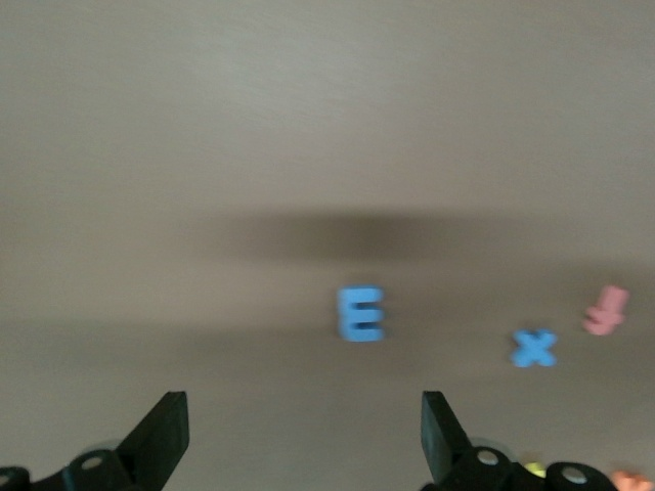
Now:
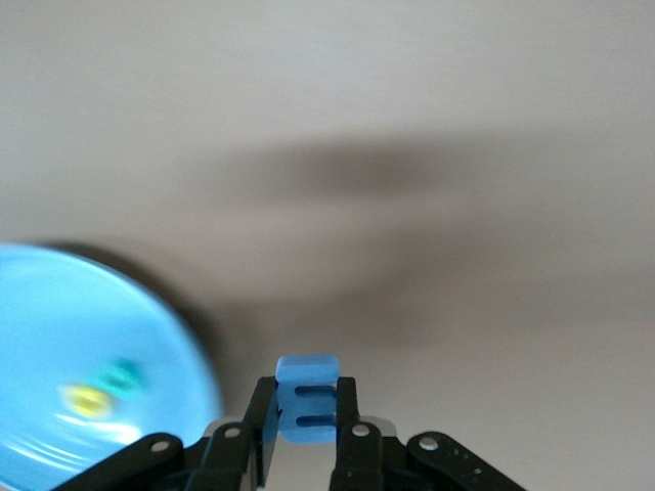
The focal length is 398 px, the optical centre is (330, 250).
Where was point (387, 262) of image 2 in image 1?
[102, 126]
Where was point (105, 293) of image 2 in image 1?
out of view
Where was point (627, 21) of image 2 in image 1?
out of view
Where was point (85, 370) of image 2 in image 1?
out of view
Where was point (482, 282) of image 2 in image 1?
[198, 161]
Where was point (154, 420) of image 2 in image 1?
out of view
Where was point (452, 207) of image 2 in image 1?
[164, 74]
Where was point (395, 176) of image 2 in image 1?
[106, 33]
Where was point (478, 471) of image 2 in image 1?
on the gripper
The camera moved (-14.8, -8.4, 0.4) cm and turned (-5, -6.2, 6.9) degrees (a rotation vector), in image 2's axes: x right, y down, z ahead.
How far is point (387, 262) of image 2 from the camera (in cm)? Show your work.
Match in image 1: (102, 126)
Lens distortion: small
Corrected for the turn = (102, 126) rotated by (5, 6.2, -6.9) degrees = (136, 120)
Disparity in x = 136 - 387 = -251 px
Pixels from centre = 136 - 330 = -194 px
Depth = (focal length · move right - pixels from centre · move ahead) / disparity = (398 · (-14.8) - (-194) · 0.4) / (-251) = (-5890.4 - (-77.6)) / (-251) = -5812.8 / (-251) = 23.2 cm
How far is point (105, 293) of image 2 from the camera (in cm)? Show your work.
Match in image 1: out of view, so can't triangulate
Estimated depth ≈ 24.2 cm
